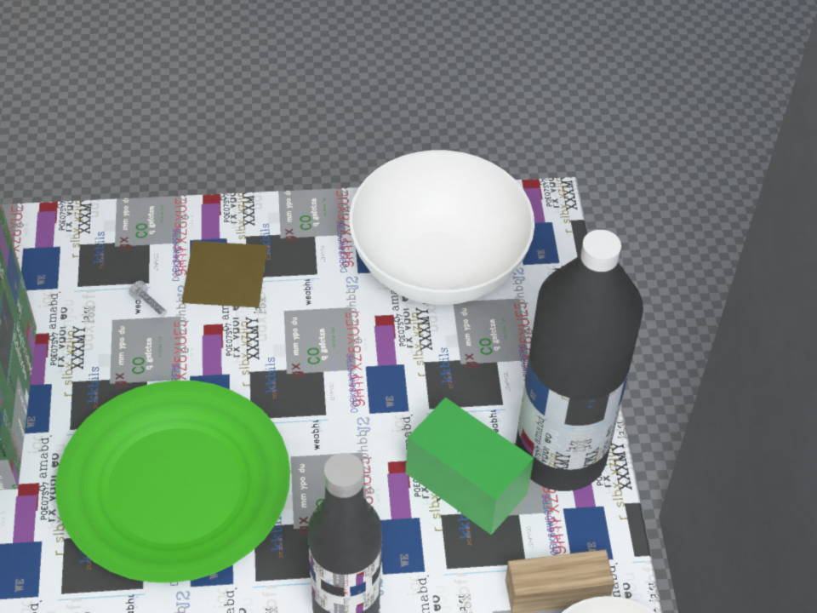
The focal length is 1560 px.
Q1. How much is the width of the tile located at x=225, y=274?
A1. 0.08 meters

